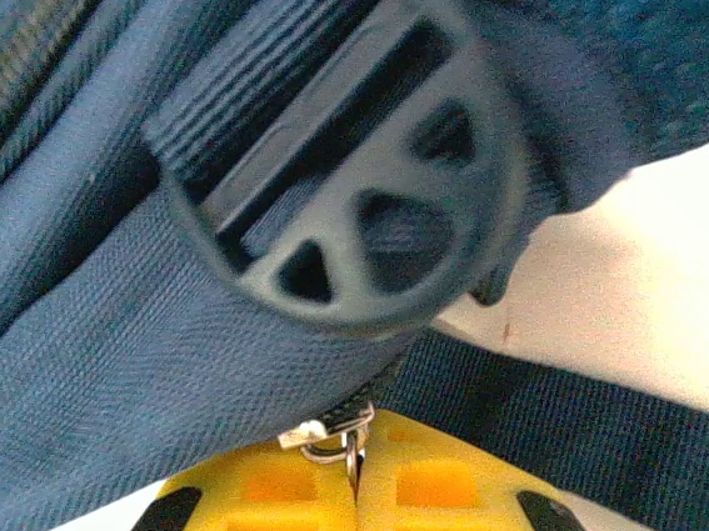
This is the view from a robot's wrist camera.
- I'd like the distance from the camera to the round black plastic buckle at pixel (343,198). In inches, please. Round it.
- about 2 in
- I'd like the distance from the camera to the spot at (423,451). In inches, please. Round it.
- about 3 in
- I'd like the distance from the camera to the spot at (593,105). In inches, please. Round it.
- about 2 in
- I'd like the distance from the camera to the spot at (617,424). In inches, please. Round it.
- about 4 in
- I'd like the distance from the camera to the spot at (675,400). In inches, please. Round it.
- about 4 in
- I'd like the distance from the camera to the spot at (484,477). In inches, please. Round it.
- about 3 in
